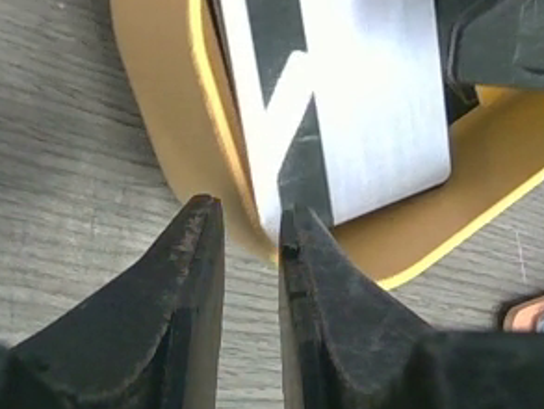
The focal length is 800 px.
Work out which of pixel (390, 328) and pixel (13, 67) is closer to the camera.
pixel (390, 328)
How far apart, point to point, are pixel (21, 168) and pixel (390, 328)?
0.105 metres
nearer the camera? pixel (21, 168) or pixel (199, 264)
pixel (199, 264)
